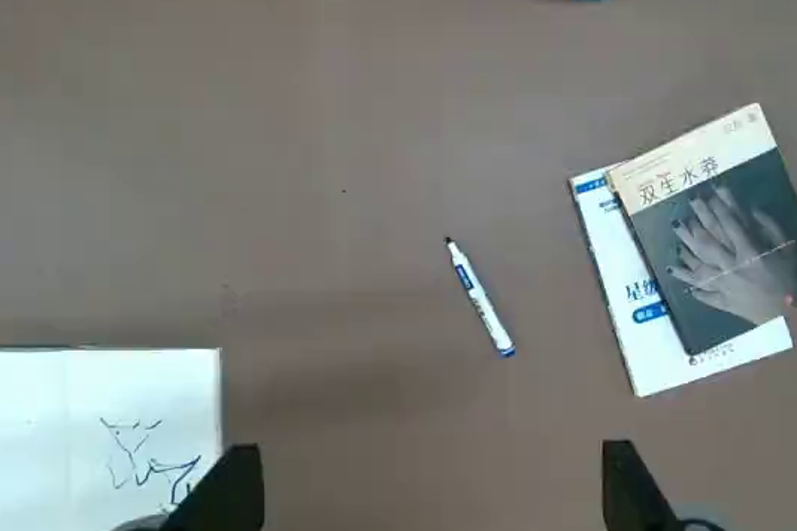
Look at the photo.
the marker at [469, 278] approach depth from the jaw tips - 0.432 meters
lateral move to align with the marker at [469, 278] - right by 0.007 meters
